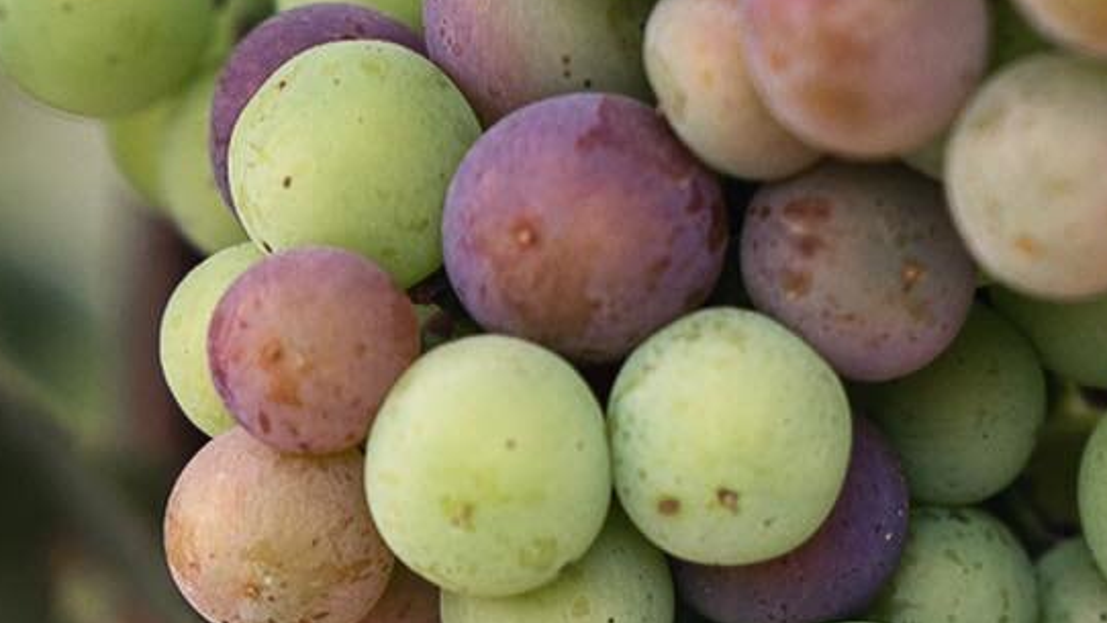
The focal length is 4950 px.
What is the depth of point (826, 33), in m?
0.218
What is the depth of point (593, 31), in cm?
23.4
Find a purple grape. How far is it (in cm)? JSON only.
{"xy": [583, 227], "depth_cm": 22.8}
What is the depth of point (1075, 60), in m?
0.221
